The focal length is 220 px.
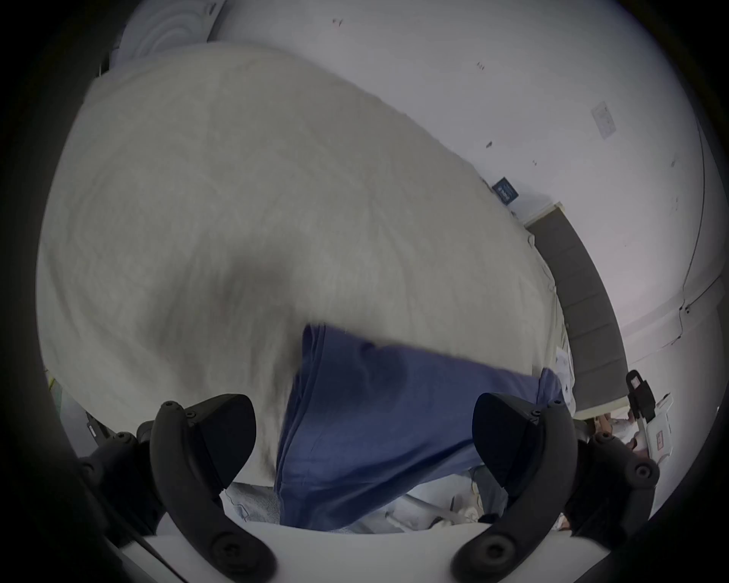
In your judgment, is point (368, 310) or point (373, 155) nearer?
point (368, 310)

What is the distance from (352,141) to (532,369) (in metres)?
0.618

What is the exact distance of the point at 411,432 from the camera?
16.8 centimetres

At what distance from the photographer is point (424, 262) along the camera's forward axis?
279 mm

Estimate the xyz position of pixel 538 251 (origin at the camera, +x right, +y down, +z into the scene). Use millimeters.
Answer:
(998, -233, 960)

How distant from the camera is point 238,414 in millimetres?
68

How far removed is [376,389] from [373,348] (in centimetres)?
3.6

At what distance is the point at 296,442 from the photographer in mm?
118

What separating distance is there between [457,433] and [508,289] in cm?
38.9

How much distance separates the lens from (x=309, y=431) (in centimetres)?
12.6

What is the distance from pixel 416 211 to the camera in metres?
0.325

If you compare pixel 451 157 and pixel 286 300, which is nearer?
pixel 286 300

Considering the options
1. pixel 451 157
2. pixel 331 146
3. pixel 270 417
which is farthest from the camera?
pixel 451 157

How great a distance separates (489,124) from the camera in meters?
0.747

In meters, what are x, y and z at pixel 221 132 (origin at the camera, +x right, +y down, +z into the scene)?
(-0.179, -0.200, 0.179)

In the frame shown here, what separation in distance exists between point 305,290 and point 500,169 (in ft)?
4.337

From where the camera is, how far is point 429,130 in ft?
2.813

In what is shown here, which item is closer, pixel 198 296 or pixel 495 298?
pixel 198 296

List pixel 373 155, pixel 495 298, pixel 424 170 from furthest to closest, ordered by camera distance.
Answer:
pixel 424 170
pixel 495 298
pixel 373 155

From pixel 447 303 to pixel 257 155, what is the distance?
301 mm

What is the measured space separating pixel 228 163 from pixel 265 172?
1.73 inches

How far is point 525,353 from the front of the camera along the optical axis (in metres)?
0.389

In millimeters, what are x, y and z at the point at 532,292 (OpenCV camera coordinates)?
(555, 2, 577)
